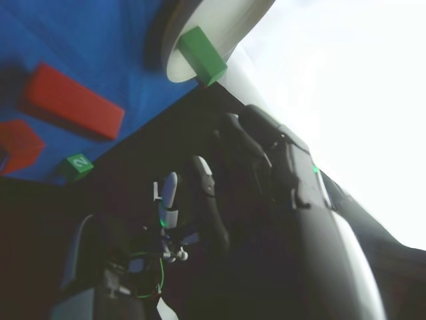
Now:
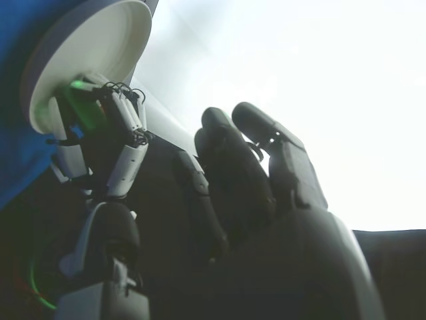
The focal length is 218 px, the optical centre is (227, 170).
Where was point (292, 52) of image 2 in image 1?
out of view
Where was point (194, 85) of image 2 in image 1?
[302, 57]
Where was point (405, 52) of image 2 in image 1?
out of view
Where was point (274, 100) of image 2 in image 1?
[396, 86]
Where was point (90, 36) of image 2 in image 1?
out of view
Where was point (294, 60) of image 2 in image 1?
out of view
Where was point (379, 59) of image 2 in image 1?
out of view
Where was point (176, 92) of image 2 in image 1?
[279, 64]
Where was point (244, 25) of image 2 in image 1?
out of view
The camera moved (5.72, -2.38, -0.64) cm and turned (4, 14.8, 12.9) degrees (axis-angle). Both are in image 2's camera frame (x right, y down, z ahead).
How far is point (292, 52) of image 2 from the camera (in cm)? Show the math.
Match in image 1: out of view, so can't triangulate
Depth ≈ 38.7 cm
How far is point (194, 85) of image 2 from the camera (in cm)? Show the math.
Match in image 1: (302, 57)
Lens distortion: small
Without the rotation = (302, 57) rotated by (-4, -14.8, -12.9) degrees = (219, 73)
Parallax in x = 219 - 194 = 25 px
Pixels from centre = 219 - 227 = -8 px
Depth = (focal length × move right - pixels from centre × move ahead) / parallax = (218 × 5.72 - (-8) × (-0.64)) / 25 = (1246.96 - 5.12) / 25 = 1241.84 / 25 = 49.7 cm
